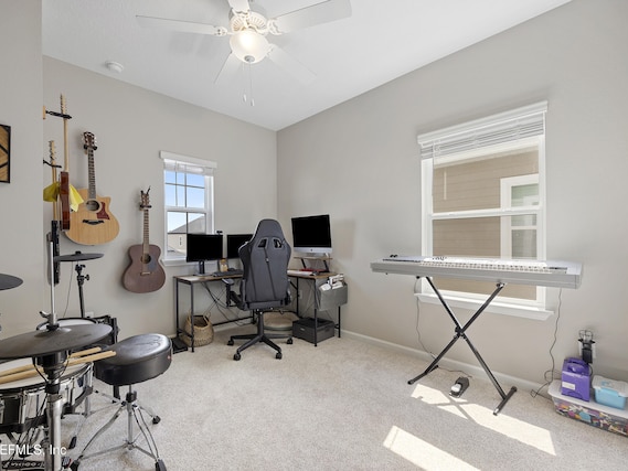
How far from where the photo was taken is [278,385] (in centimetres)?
244

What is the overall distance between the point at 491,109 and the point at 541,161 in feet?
1.93

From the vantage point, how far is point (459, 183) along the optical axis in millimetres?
2907

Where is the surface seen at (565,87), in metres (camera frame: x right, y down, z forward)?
(1.81, -1.07, 2.26)

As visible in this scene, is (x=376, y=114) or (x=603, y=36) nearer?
(x=603, y=36)

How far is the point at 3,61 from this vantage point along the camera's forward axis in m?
1.76

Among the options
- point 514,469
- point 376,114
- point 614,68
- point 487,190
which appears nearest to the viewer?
point 514,469

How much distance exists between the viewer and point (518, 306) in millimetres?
2478

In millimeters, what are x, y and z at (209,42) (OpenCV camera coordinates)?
(-900, -1646, 2499)

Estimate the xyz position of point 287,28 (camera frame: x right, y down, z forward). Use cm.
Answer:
(-18, -138, 198)

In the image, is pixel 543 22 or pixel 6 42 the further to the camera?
pixel 543 22

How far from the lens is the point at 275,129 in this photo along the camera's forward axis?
4549mm

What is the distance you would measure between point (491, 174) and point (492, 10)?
1239mm

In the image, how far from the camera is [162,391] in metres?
2.31

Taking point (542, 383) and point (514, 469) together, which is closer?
point (514, 469)

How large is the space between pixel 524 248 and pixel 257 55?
258 cm

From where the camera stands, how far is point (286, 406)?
7.03ft

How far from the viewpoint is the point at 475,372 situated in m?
2.65

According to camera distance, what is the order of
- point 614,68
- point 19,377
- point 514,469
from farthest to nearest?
point 614,68, point 514,469, point 19,377

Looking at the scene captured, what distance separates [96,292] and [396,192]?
3242 millimetres

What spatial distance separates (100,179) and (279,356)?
2561 mm

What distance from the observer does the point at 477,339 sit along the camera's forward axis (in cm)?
265

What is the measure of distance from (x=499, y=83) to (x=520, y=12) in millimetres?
471
